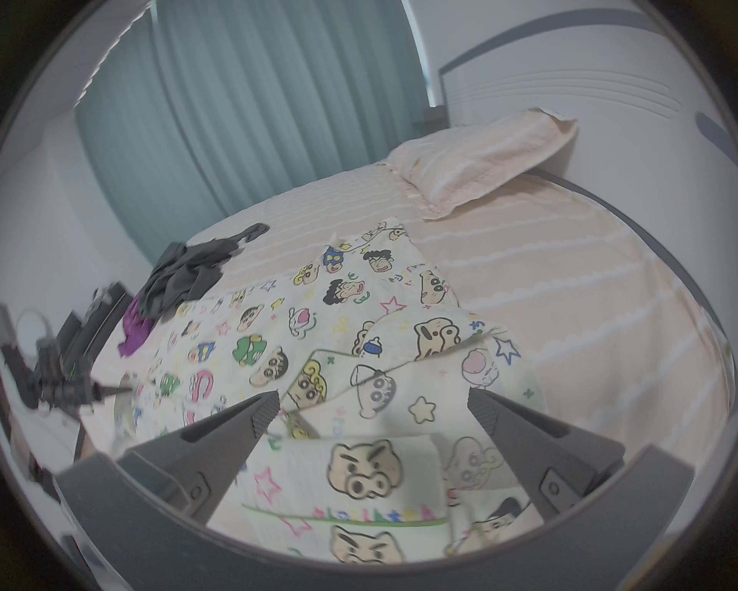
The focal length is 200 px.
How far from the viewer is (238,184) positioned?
1.278m

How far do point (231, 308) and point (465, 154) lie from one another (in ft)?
1.823

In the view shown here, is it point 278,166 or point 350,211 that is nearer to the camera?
point 350,211

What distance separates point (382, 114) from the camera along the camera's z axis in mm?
1075

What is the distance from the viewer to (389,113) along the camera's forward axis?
3.533 feet

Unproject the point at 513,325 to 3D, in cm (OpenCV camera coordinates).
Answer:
(15.1, 3.1, 17.8)

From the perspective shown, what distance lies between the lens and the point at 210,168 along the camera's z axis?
3.756 feet

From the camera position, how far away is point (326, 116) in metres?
1.033

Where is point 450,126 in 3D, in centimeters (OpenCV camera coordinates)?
(44.1, -91.4, 82.5)

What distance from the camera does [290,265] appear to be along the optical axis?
37.4 centimetres

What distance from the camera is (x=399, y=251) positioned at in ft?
0.973

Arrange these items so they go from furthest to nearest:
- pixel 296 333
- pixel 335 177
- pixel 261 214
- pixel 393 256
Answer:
pixel 335 177, pixel 261 214, pixel 393 256, pixel 296 333

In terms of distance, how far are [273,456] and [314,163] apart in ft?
5.223

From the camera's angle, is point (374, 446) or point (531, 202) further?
point (531, 202)

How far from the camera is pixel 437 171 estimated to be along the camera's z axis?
0.370 m

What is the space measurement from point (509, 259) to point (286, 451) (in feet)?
1.100

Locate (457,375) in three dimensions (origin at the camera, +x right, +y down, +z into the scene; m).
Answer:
(0.079, 0.070, 0.161)

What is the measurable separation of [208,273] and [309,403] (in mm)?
464

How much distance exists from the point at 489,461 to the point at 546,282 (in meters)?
0.214

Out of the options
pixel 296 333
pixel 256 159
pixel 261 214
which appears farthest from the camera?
pixel 256 159

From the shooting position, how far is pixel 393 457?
0.105 metres

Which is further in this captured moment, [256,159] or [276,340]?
[256,159]

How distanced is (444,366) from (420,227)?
0.265 m
